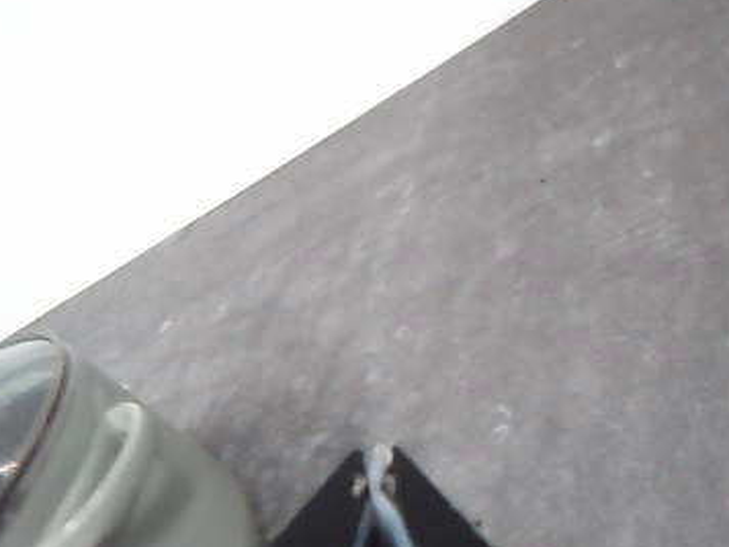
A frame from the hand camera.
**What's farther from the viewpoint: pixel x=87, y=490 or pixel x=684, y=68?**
Pixel x=684, y=68.

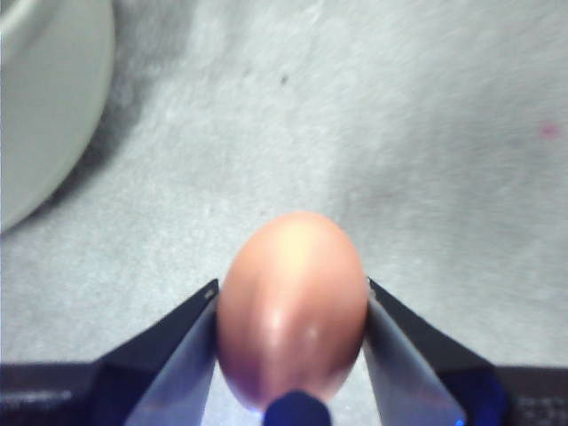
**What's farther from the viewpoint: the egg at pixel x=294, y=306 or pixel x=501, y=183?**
Pixel x=501, y=183.

